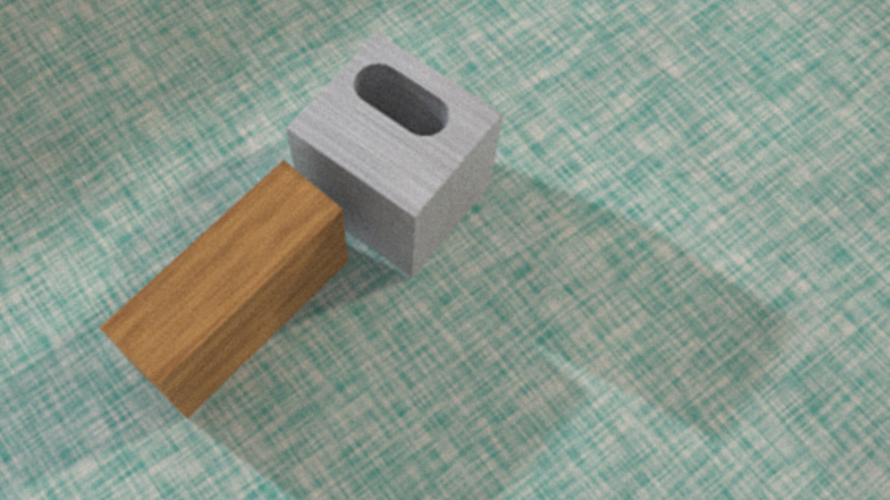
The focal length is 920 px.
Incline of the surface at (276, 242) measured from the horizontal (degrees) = 0
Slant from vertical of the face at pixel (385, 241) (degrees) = 0
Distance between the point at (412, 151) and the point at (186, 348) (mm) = 110
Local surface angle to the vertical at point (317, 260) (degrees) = 0
